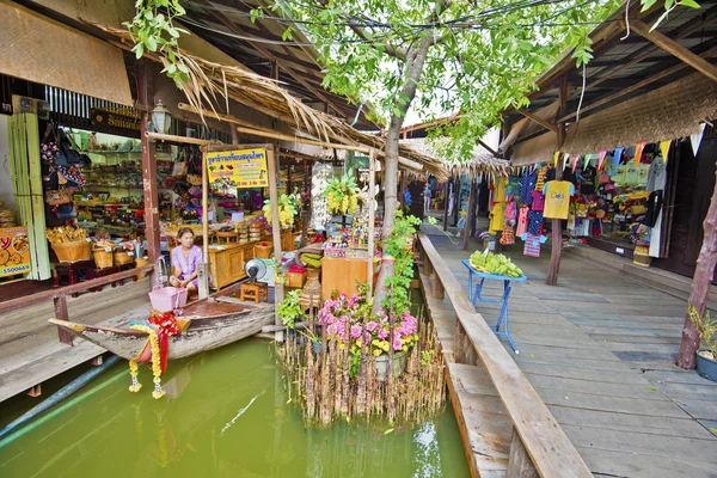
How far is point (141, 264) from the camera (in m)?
5.74
